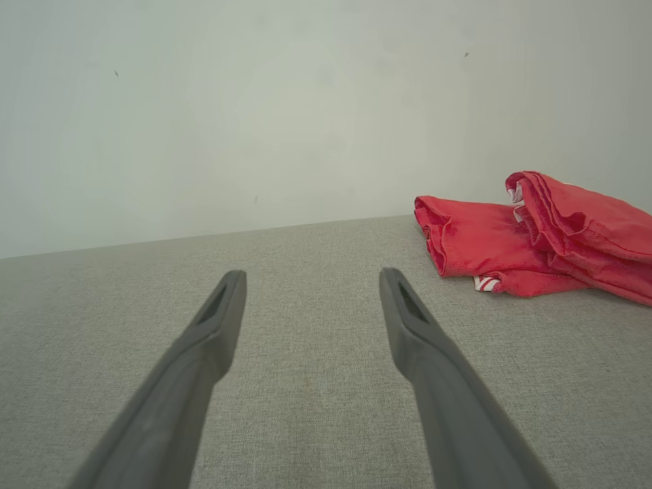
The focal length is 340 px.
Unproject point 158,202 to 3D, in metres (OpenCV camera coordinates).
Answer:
(-0.329, -0.082, 0.656)

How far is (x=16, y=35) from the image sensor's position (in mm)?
547

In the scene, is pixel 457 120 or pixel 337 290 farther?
pixel 457 120

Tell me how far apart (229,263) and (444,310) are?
0.25 m

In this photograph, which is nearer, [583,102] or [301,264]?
[301,264]

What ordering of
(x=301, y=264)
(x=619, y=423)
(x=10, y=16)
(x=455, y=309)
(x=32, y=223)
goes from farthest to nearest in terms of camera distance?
1. (x=32, y=223)
2. (x=10, y=16)
3. (x=301, y=264)
4. (x=455, y=309)
5. (x=619, y=423)

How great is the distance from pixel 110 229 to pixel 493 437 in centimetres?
78.5

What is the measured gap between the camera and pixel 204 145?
24.14 inches

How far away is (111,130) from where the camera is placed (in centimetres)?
60.5

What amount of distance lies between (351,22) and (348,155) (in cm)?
20.0

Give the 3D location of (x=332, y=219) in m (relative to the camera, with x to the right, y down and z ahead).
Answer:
(0.012, -0.050, 0.663)

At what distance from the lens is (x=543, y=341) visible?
9.51 inches

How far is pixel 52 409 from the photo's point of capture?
22.7cm

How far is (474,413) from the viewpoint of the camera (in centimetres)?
6.3

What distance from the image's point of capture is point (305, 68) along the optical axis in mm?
563

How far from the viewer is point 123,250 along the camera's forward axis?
1.567ft

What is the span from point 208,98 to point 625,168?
0.77 m

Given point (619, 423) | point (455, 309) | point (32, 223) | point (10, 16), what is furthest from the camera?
point (32, 223)

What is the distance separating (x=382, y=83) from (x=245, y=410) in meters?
0.54

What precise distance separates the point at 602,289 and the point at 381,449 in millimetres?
234

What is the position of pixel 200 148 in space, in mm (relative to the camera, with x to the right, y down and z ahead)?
(-228, -174, 616)

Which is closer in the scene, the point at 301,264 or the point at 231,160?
the point at 301,264

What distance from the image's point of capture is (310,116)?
59.2 cm
